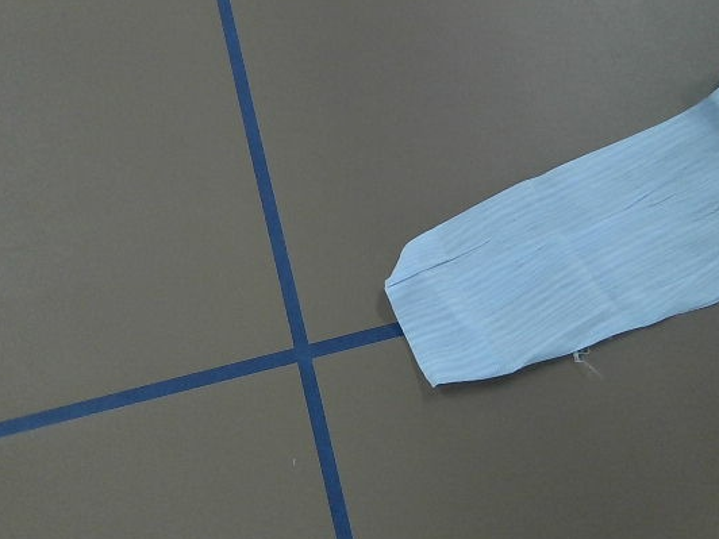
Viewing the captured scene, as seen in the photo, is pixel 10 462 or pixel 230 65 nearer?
pixel 10 462

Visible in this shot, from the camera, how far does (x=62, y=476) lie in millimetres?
402

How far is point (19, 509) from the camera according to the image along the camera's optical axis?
1.304ft

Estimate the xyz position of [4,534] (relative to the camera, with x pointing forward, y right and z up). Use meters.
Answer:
(0.394, -0.223, -0.166)

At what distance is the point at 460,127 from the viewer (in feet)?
1.519

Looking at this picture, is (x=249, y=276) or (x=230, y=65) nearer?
(x=249, y=276)

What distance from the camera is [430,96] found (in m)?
0.470

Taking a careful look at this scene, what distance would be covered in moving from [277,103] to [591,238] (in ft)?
0.811

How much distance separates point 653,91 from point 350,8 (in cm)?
23.8

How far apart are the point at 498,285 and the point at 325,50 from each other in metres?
0.222

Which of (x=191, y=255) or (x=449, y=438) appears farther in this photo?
(x=191, y=255)

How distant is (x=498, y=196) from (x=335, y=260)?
0.406 feet

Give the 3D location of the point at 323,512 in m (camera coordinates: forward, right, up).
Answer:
(0.395, -0.022, -0.153)

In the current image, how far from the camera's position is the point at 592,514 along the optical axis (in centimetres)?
39.3

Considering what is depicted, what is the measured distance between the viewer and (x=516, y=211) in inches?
17.44

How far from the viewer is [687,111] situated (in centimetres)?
46.3

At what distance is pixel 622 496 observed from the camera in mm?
395

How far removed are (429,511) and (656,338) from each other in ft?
0.623

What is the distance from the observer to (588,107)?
18.34 inches

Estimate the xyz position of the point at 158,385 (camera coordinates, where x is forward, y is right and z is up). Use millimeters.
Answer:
(417, -133, -77)

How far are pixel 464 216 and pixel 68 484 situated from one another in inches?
12.44
